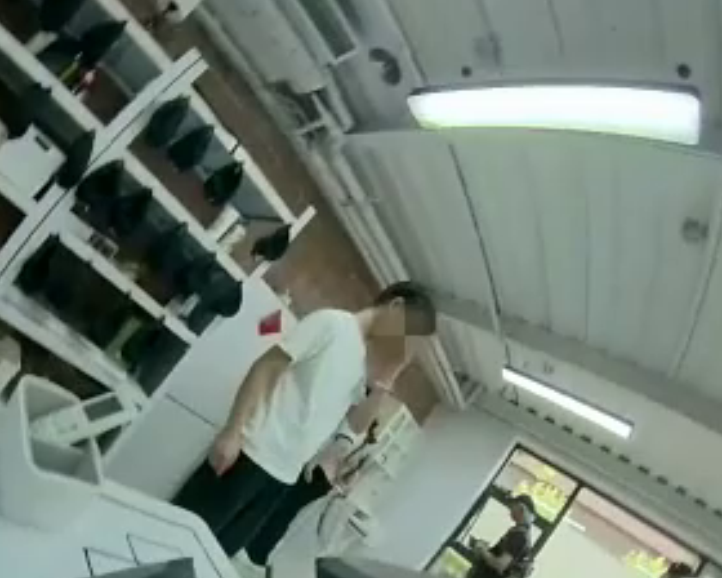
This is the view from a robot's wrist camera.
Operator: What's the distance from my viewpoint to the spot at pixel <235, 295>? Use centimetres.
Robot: Roughly 202 cm.
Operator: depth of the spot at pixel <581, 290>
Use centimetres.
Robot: Roughly 276 cm.
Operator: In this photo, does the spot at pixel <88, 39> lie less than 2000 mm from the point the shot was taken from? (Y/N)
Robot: Y.
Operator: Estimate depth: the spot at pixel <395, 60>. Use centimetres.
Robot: Roughly 181 cm.
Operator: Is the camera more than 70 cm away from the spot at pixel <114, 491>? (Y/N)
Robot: N.
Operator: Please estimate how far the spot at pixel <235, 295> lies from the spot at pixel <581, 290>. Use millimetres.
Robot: Roughly 2352 mm.
